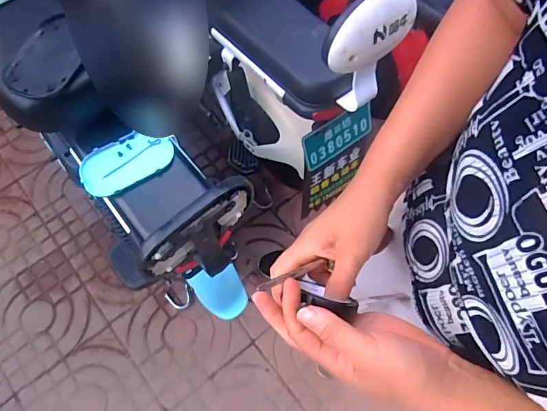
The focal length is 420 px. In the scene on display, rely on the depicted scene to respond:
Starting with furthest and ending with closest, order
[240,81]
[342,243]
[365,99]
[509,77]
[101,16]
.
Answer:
[101,16], [240,81], [365,99], [342,243], [509,77]

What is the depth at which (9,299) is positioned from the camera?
1228mm

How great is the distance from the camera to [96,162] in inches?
27.54

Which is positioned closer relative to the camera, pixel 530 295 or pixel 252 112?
pixel 530 295

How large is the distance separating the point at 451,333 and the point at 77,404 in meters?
1.115

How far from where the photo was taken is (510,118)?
0.256 metres

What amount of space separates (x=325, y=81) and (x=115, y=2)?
0.904 meters

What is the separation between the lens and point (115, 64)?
1511mm

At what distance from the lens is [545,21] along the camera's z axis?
0.228 metres

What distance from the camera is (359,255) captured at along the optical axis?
0.371 m

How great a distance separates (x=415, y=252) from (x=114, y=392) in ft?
3.473

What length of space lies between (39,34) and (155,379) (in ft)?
3.004

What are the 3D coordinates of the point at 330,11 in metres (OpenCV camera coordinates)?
(0.169, -0.586, 1.275)

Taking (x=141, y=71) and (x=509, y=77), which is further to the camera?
(x=141, y=71)

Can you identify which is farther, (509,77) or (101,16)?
(101,16)

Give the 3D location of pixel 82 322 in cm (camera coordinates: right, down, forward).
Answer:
(-56.7, 34.5, 121.6)

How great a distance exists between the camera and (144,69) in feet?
5.104

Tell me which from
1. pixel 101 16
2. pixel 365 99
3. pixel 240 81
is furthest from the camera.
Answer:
pixel 101 16

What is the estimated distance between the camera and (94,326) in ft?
3.968

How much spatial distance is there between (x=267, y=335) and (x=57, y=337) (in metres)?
0.616

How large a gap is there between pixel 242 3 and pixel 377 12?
39.5 cm

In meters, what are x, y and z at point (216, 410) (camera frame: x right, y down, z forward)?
(-0.162, 0.570, 1.155)

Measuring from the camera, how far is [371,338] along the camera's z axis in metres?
0.311
